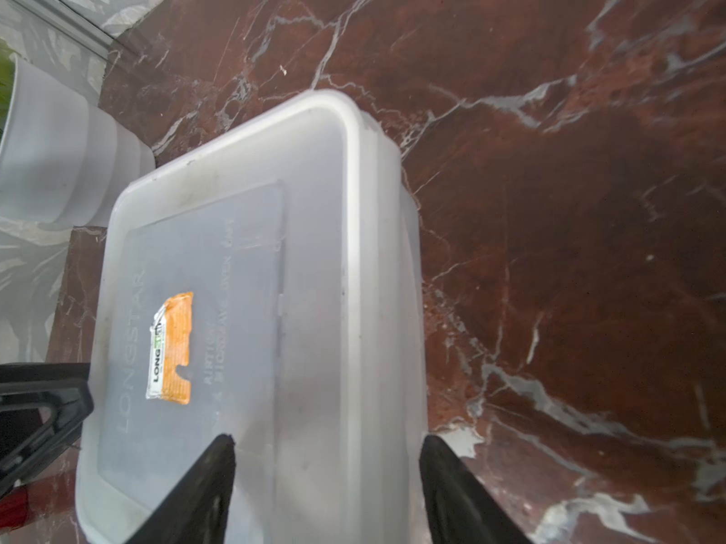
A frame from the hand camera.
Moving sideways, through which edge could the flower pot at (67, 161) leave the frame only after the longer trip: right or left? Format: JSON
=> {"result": "right"}
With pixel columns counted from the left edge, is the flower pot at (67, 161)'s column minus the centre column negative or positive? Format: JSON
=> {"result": "negative"}
